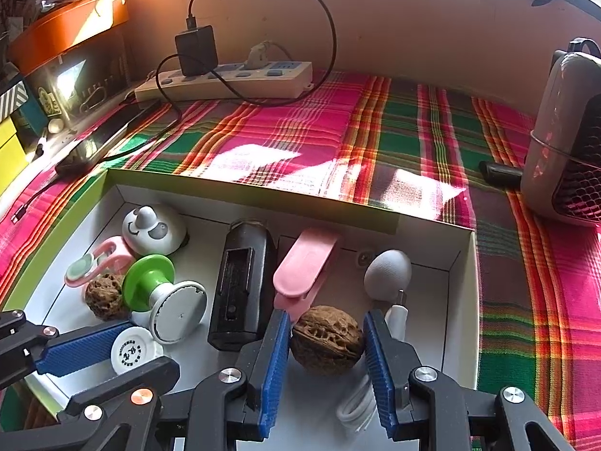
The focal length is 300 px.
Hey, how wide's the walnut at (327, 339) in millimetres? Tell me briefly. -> Looks like 29 millimetres.
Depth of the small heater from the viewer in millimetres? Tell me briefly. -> 135 millimetres.
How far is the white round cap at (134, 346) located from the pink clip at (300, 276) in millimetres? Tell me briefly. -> Roughly 83 millimetres in a straight line.
